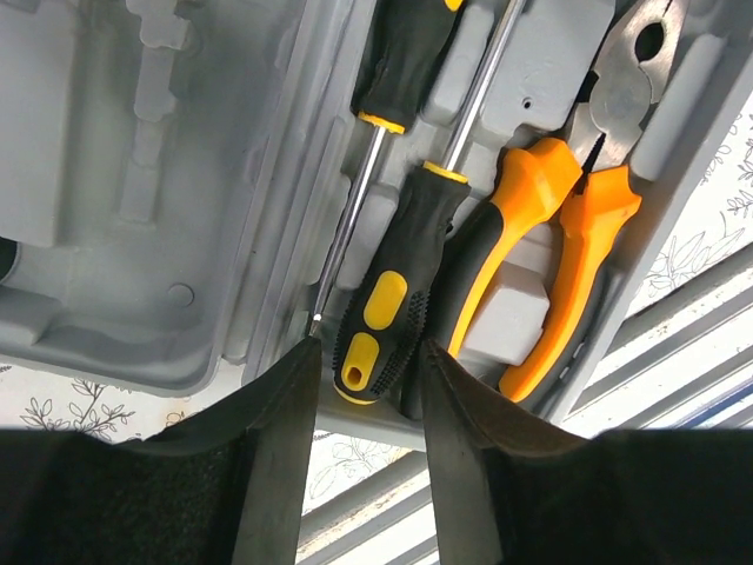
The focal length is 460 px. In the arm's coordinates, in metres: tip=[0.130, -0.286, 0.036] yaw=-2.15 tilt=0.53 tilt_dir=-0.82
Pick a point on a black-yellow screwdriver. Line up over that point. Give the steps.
Black-yellow screwdriver: at (385, 317)
Going straight down, the gripper lands at: (367, 345)
Gap right in the image ≈ 0.006 m
Gap up in the image ≈ 0.011 m
Image right, in the arm's axes = (cos(yaw), sin(yaw)) = (cos(-2.15), sin(-2.15)) = (-0.547, -0.837)
Image up, in the arm's axes = (-sin(yaw), cos(yaw)) = (0.837, -0.547)
Move = gap right × image right + gap up × image up = 0.006 × (-0.547, -0.837) + 0.011 × (0.837, -0.547) = (0.006, -0.011) m
New position = tip + move = (0.130, -0.286) + (0.006, -0.011) = (0.136, -0.297) m
Distance to move = √(0.006² + (-0.011)²) = 0.013 m
Already lined up (within 0.02 m)? 0.013 < 0.02, so yes
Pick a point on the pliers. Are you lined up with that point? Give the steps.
Pliers: at (577, 175)
Going straight down, the gripper lands at: (367, 345)
Gap right in the image ≈ 0.066 m
Gap up in the image ≈ 0.053 m
Image right, in the arm's axes = (cos(yaw), sin(yaw)) = (cos(-2.15), sin(-2.15)) = (-0.547, -0.837)
Image up, in the arm's axes = (-sin(yaw), cos(yaw)) = (0.837, -0.547)
Move = gap right × image right + gap up × image up = 0.066 × (-0.547, -0.837) + 0.053 × (0.837, -0.547) = (0.008, -0.084) m
New position = tip + move = (0.130, -0.286) + (0.008, -0.084) = (0.138, -0.370) m
Distance to move = √(0.008² + (-0.084)²) = 0.084 m
Lined up (within 0.02 m)? 0.084 ≥ 0.02, so no
